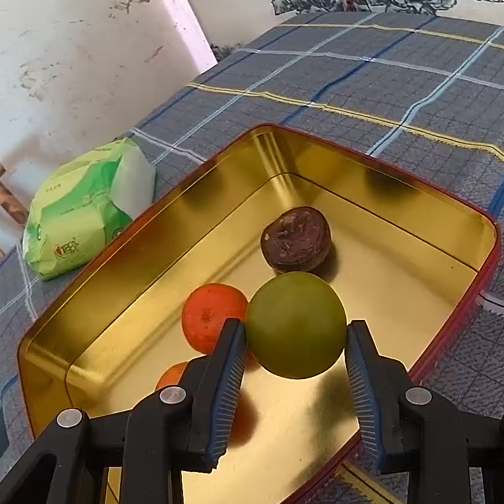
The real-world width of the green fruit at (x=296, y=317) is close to 3 cm.
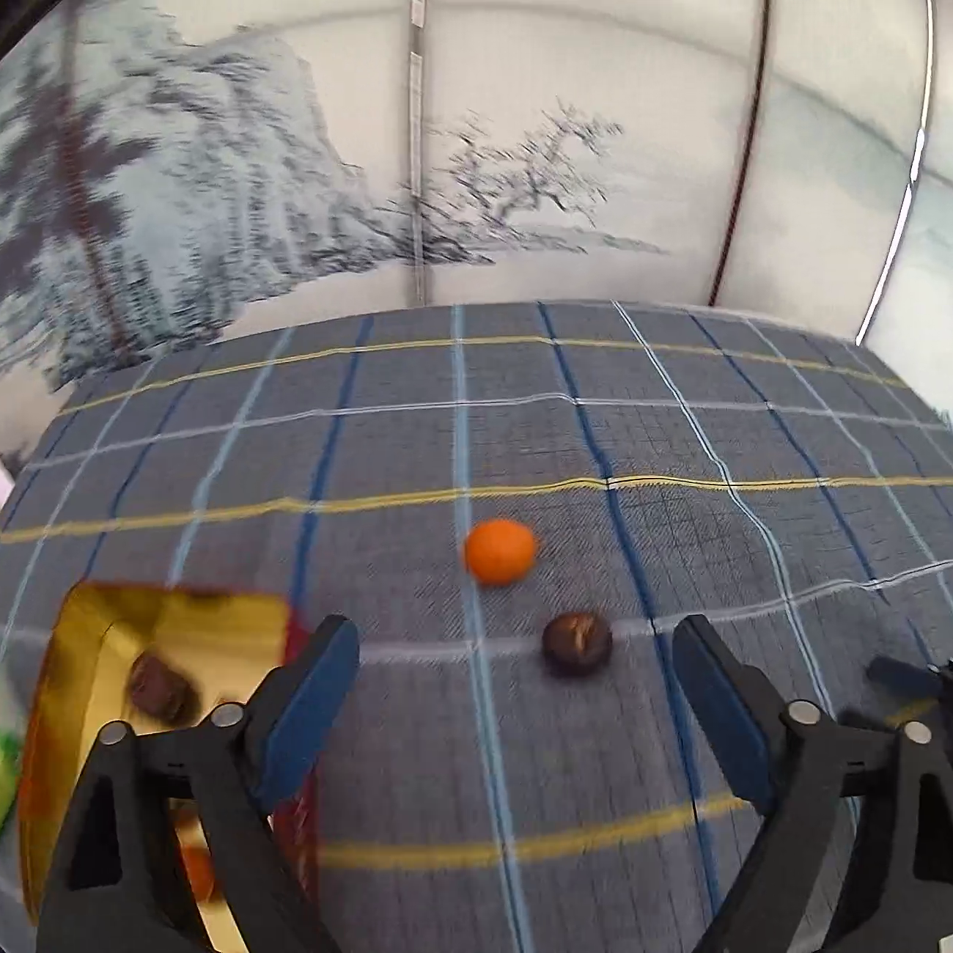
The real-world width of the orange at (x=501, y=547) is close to 4 cm.
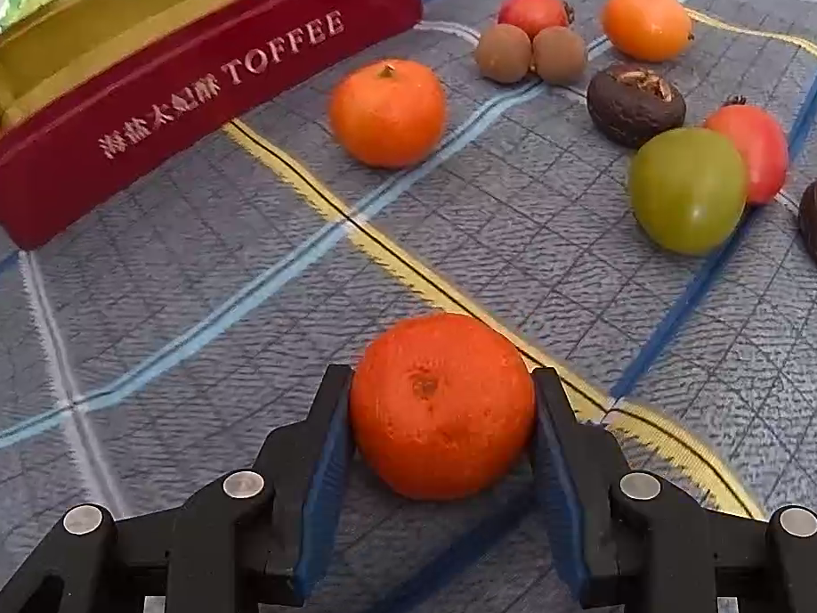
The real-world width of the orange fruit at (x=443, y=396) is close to 4 cm.
